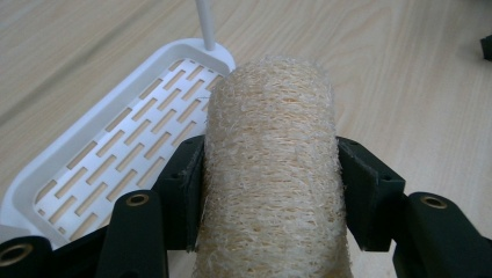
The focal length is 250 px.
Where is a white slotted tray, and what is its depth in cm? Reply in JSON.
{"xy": [105, 160], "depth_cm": 15.8}
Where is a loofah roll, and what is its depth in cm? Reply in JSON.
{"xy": [274, 228], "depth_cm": 5.4}
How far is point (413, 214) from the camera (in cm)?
6.1
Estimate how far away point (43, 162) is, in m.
0.144
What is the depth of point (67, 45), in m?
0.208
